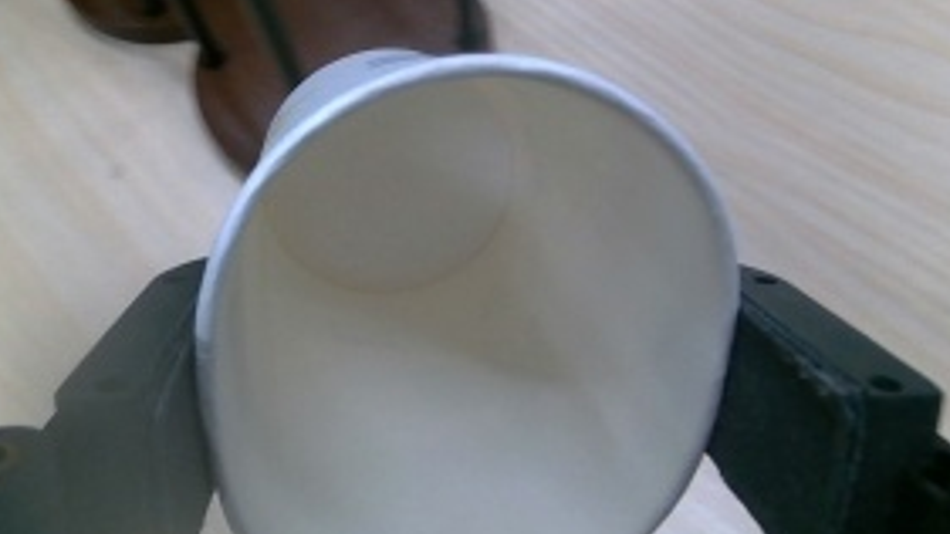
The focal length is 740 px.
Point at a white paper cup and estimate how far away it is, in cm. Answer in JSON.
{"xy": [464, 319], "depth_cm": 14.5}
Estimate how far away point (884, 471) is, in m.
0.068
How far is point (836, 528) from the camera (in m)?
0.070
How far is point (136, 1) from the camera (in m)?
0.280
